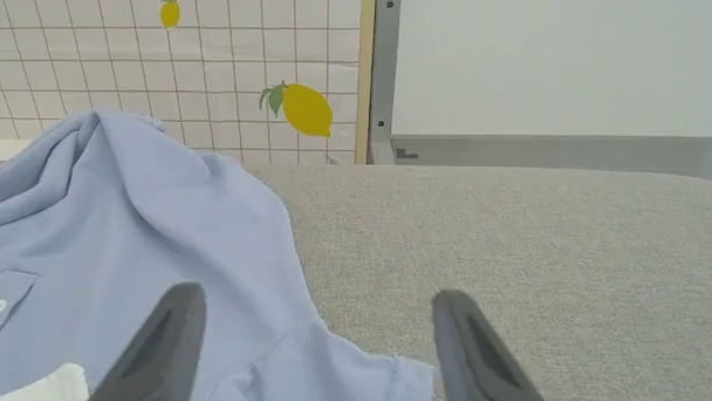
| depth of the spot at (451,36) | 110 cm |
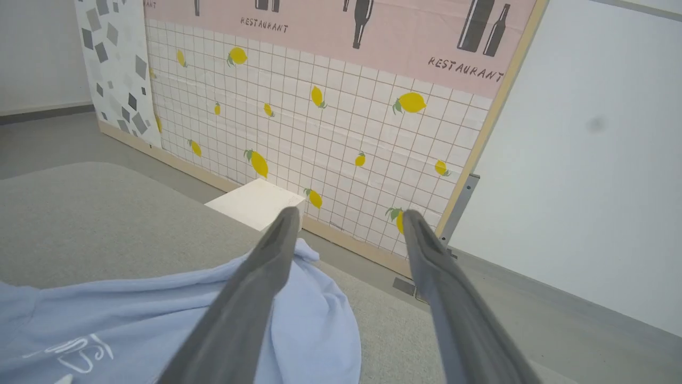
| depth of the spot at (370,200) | 86 cm |
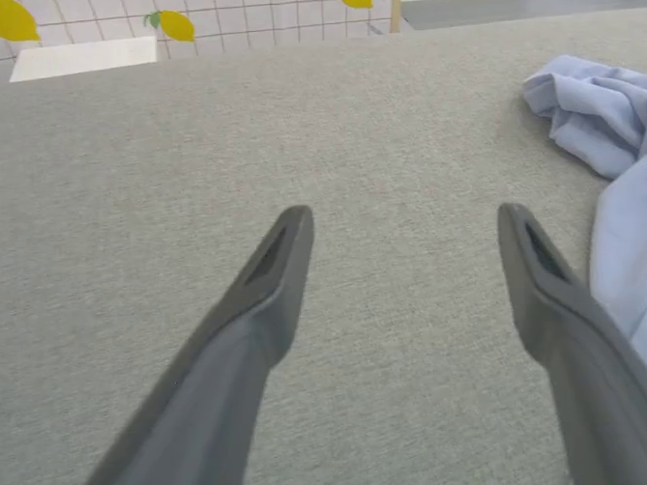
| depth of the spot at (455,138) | 32 cm |
